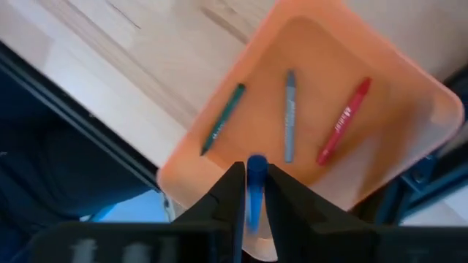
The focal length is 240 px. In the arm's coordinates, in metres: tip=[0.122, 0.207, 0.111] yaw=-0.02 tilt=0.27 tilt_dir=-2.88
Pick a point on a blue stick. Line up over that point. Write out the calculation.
Blue stick: pixel (256, 191)
Where the gripper would land: (279, 96)
Error right in the picture ≈ 0.002 m
Error up in the picture ≈ -0.005 m
Picture right, in the arm's axes = (cos(yaw), sin(yaw)) = (cos(-0.02), sin(-0.02)) = (1.000, -0.020)
Picture up, in the arm's axes = (-sin(yaw), cos(yaw)) = (0.020, 1.000)
Move = error right × picture right + error up × picture up = 0.002 × (1.000, -0.020) + (-0.005) × (0.020, 1.000) = (0.002, -0.005) m
Goal = tip + move = (0.122, 0.207) + (0.002, -0.005) = (0.124, 0.202) m
Distance to move = √(0.002² + (-0.005)²) = 0.005 m
Lined up before the move (within 0.02 m)? 0.005 < 0.02, so yes
